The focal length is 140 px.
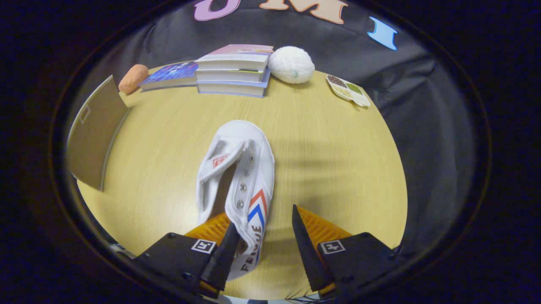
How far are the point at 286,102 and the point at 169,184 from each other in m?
0.303

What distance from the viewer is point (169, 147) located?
0.197m

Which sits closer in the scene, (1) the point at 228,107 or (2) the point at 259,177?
(2) the point at 259,177

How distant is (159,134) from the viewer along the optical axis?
202mm

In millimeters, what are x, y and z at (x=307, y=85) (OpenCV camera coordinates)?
(102, -248, 354)

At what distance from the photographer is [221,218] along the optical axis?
0.116 m

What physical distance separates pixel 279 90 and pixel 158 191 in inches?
14.14

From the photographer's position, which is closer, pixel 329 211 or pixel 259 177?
pixel 259 177

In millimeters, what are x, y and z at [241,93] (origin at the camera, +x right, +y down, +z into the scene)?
(-74, -167, 278)

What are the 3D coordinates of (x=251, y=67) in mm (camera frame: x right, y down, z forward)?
(-46, -214, 229)

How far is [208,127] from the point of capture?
229mm

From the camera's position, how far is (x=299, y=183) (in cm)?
21.4

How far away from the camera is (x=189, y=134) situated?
0.708 ft

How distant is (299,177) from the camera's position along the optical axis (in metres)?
0.219

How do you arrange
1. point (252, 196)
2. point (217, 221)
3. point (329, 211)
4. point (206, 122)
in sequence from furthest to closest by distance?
1. point (206, 122)
2. point (329, 211)
3. point (252, 196)
4. point (217, 221)

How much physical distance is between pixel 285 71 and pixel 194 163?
31.2 centimetres

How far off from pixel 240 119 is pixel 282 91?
0.150 meters

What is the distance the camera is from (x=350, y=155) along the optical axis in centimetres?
26.1

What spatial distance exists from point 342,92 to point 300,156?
315 millimetres

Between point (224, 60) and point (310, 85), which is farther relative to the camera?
point (310, 85)

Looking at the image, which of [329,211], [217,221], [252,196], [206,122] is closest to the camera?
[217,221]

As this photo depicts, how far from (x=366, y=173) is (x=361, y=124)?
0.559 ft

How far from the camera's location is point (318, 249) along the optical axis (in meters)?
0.066
